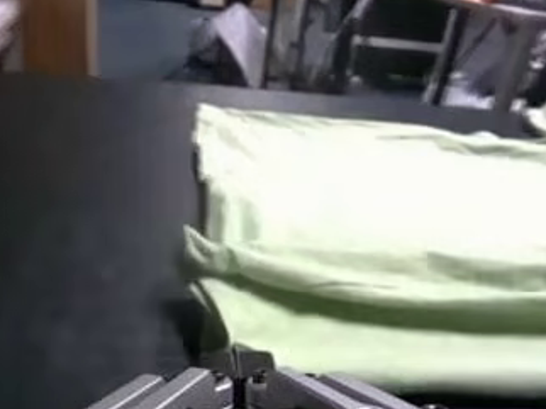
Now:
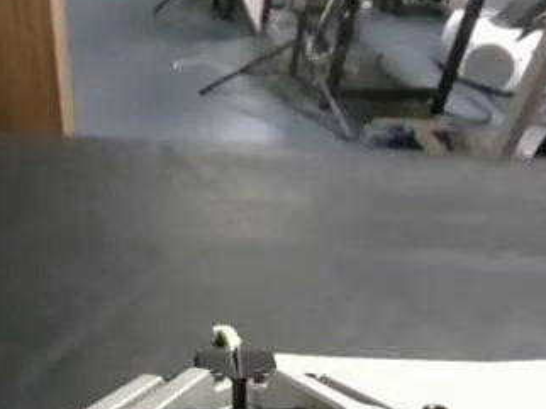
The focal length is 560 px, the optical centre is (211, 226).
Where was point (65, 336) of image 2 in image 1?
[118, 142]
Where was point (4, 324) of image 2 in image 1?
[83, 136]
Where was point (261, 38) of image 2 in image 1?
hidden
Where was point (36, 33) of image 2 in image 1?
[73, 59]
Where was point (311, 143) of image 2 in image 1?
hidden
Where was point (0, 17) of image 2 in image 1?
[44, 52]
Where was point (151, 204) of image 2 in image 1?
[166, 104]
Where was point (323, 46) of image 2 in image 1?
hidden
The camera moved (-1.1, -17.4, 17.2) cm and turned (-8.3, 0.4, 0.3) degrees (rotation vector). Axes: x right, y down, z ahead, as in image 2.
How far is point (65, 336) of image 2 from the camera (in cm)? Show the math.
Same point in image 1: (118, 142)
Lens distortion: small
With the camera's turn undone = (118, 142) rotated by (8.3, -0.4, -0.3) degrees = (110, 57)
Shift in y = 57 - 336 = -279 px
Pixels from centre = 57 - 226 = -169 px
Depth = (focal length · move down - pixels from centre · move ahead) / shift = (560 · (-17.4) - (-169) · 17.2) / (-279) = (-9744 - (-2906.8)) / (-279) = -6837.2 / (-279) = 24.5 cm
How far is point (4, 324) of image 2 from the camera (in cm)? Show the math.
Same point in image 1: (83, 136)
Lens distortion: small
With the camera's turn undone = (83, 136) rotated by (8.3, -0.4, -0.3) degrees = (74, 51)
Shift in y = 51 - 324 = -273 px
Pixels from centre = 51 - 226 = -175 px
Depth = (focal length · move down - pixels from centre · move ahead) / shift = (560 · (-17.4) - (-175) · 17.2) / (-273) = (-9744 - (-3010)) / (-273) = -6734 / (-273) = 24.7 cm
